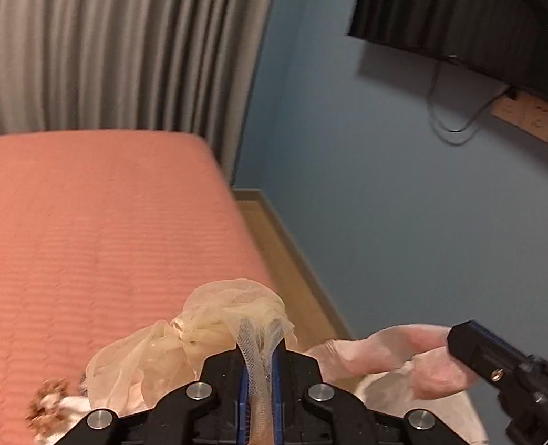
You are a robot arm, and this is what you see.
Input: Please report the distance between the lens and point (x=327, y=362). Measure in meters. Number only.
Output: 0.18
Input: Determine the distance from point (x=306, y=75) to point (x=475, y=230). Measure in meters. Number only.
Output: 1.07
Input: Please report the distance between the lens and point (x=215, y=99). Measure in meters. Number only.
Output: 1.53
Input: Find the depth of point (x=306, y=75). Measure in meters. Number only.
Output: 1.40
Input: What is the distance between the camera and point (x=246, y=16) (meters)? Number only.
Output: 1.40
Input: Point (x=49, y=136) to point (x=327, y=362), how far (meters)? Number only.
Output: 1.20
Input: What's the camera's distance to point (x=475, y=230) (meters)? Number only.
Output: 0.67
